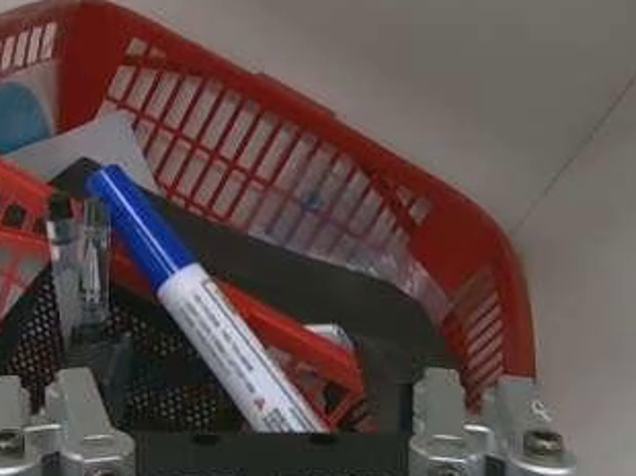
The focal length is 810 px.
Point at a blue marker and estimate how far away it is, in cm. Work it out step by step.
Position in the image: (267, 399)
Endpoints: (179, 323), (220, 292)
Span in pixels = sqrt((220 - 179)^2 + (323 - 292)^2) = 51 px
Physical span: about 1.4 cm
Depth = focal length * physical span / span in pixels = 810 * 1.4 / 51 = 22.2 cm
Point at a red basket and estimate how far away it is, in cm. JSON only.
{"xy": [230, 140], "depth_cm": 42.2}
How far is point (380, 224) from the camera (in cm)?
41.3
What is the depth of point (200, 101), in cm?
41.8
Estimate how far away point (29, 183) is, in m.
0.25
